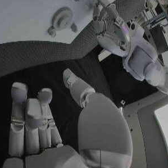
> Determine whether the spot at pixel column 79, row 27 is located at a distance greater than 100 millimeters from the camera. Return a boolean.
True
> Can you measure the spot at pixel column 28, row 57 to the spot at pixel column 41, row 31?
9.7 centimeters
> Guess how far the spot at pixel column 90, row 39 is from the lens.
47.3 centimeters
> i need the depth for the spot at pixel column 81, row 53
63.0 centimeters
